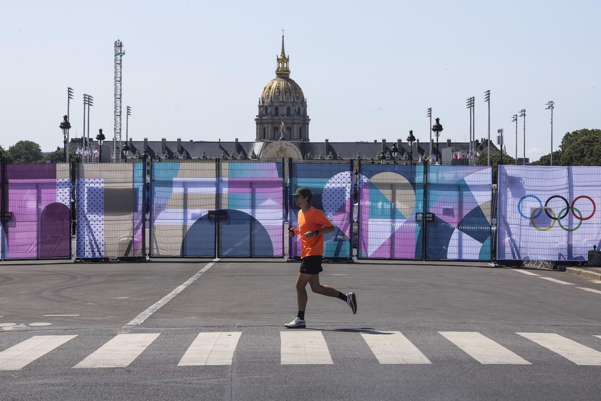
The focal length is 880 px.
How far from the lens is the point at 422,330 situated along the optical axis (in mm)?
10773

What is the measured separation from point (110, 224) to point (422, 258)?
27.5 ft

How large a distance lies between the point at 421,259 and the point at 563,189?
4.08m

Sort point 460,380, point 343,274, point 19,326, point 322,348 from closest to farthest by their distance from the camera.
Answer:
1. point 460,380
2. point 322,348
3. point 19,326
4. point 343,274

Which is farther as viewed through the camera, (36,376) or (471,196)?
(471,196)

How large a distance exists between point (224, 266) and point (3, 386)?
14.7 metres

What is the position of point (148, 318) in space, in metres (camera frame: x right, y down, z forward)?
(-2.04, 1.59, 11.86)

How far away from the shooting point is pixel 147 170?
80.8 feet

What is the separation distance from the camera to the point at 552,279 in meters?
19.4

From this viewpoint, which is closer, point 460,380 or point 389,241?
point 460,380

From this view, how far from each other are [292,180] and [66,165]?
19.9 ft

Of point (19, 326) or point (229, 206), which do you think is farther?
point (229, 206)

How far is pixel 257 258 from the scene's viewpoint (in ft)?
79.9

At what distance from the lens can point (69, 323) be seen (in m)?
11.4

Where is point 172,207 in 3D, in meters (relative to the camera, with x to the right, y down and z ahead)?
(-3.47, 0.18, 23.81)

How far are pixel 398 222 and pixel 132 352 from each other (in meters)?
15.2

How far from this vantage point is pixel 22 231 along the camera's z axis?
76.7 feet

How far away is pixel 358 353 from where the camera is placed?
29.4 feet

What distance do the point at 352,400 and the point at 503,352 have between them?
283 cm

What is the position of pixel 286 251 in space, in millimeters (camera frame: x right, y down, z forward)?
(-429, 1542, 26500)

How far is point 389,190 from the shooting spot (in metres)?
23.7

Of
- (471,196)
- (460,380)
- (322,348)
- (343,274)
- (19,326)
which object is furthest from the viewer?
(471,196)

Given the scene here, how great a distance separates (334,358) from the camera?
28.4 feet
